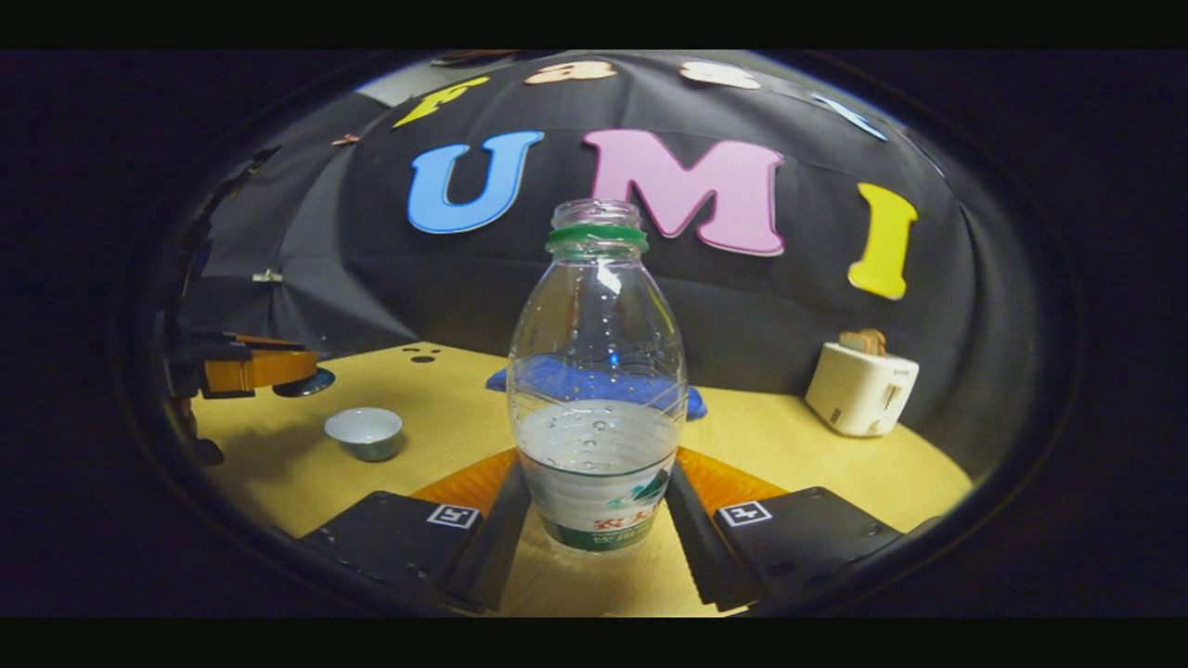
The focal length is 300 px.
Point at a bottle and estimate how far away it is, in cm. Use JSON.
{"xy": [596, 360], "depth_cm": 9.2}
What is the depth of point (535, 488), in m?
0.106
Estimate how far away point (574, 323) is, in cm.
9.4
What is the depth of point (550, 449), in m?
0.096
